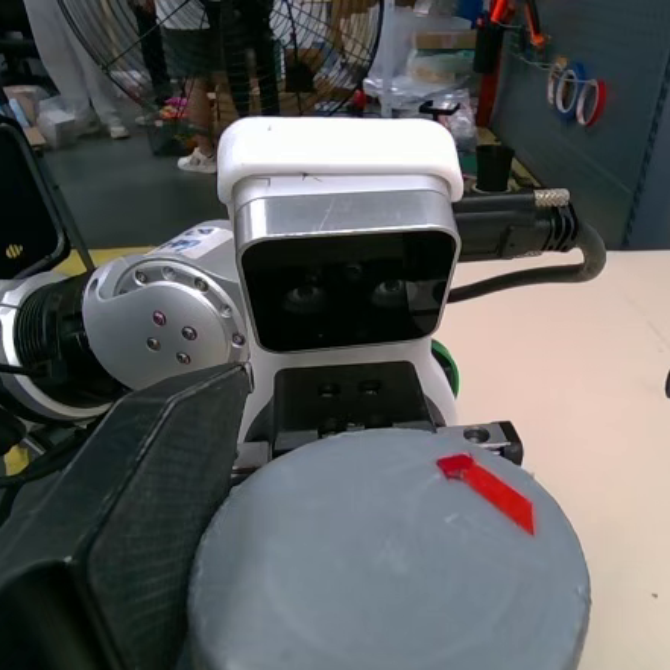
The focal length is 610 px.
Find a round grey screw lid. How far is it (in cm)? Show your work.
Position in the image: (368, 596)
Edges: (192, 579), (588, 579)
Size in the image = 588 - 192 = 396 px
True size ~ 4.8 cm
Depth = focal length * true size / size in the image = 610 * 4.8 / 396 = 7.4 cm
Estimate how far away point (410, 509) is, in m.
0.08
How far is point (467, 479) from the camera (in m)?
0.08
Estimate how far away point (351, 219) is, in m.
0.11
